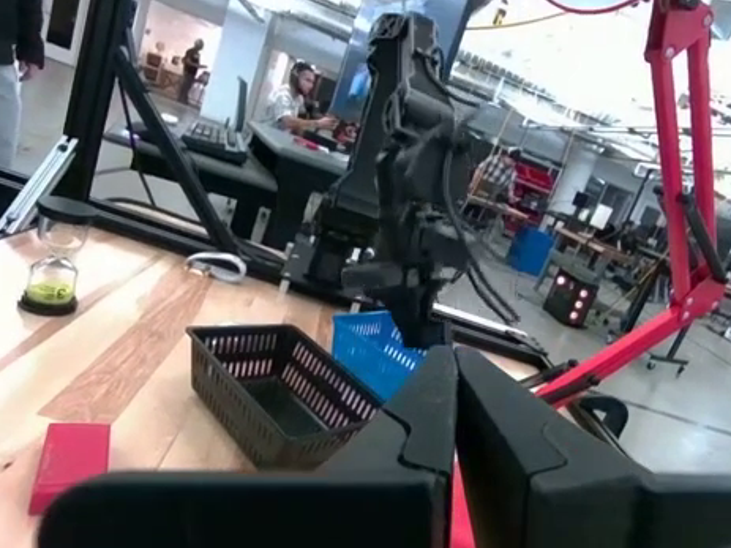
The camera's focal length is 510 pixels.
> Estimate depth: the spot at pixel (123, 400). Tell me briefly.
Maybe 0.405 m.
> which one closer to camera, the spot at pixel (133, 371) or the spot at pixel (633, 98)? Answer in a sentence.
The spot at pixel (133, 371) is nearer the lens.
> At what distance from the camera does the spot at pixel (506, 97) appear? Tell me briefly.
4.576 m or so.
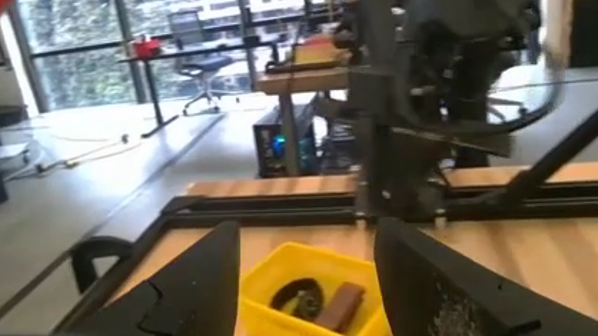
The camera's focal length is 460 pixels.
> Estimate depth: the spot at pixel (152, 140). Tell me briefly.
Maybe 4.378 m.
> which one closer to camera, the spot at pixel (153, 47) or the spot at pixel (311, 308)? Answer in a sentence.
The spot at pixel (311, 308) is nearer the lens.
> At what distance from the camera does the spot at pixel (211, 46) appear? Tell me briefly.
4.593 m or so.
